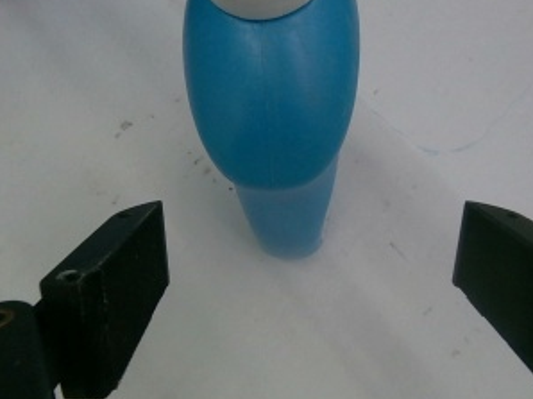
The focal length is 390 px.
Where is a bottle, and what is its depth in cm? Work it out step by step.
Position in the image: (278, 122)
Opposite edges: (195, 122), (349, 122)
Apparent size = 349 − 195 = 154 px
Actual size ≈ 4.5 cm
Distance = focal length × actual size / apparent size = 390 × 4.5 / 154 = 11.4 cm
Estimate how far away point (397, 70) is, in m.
0.281
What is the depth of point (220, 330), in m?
0.237
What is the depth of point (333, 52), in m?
0.103
